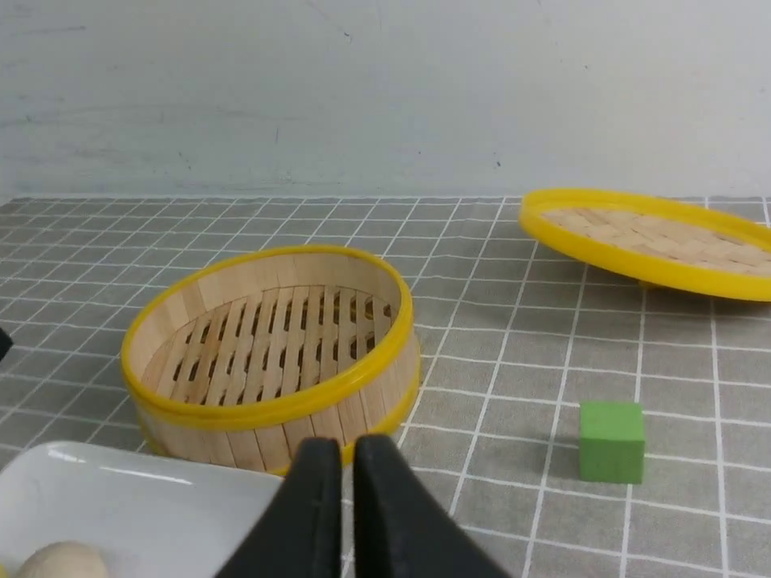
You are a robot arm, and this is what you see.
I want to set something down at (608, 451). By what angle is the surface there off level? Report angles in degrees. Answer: 87 deg
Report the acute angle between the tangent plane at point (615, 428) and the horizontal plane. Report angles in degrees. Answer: 1 deg
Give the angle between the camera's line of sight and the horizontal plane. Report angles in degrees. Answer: 31 deg
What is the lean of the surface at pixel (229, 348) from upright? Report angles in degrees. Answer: 89 deg
